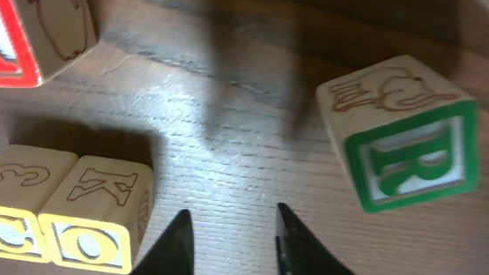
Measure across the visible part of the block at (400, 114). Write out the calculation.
Real size: about 4.1 cm
Opposite edges: (383, 62), (430, 199)
Apparent size = sqrt((430 - 383)^2 + (199 - 62)^2) = 145 px
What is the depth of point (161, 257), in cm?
6.4
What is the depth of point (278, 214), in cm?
8.5
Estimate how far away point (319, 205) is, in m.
0.124
